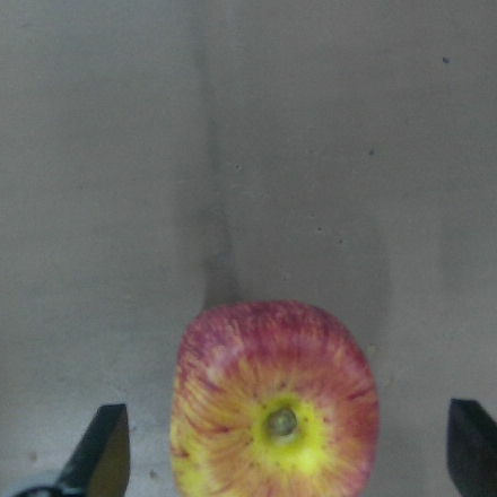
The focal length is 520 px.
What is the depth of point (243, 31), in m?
0.206
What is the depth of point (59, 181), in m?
0.205
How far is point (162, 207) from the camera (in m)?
0.205
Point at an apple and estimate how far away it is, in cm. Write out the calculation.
Position in the image: (275, 412)
Edges: (173, 398), (376, 398)
Apparent size = 376 − 173 = 203 px
Real size ≈ 5.8 cm
Depth = focal length × real size / apparent size = 520 × 5.8 / 203 = 14.9 cm
